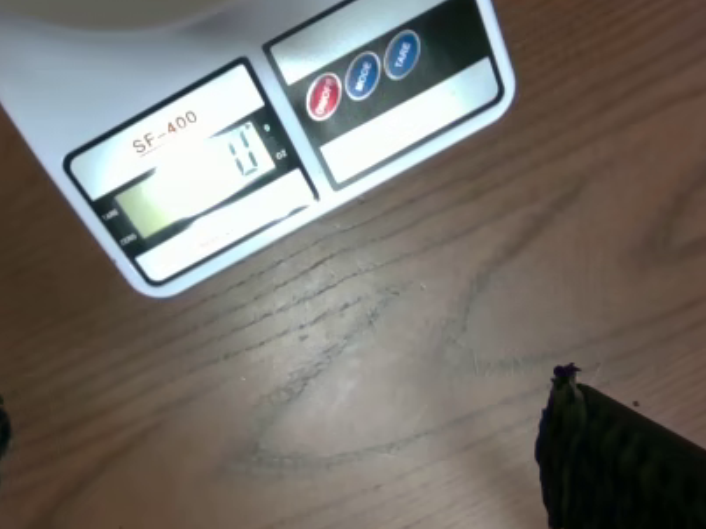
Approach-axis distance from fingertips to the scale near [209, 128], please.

Around 10.6 centimeters forward.

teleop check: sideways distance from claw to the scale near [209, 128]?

2.1 centimeters left, roughly.

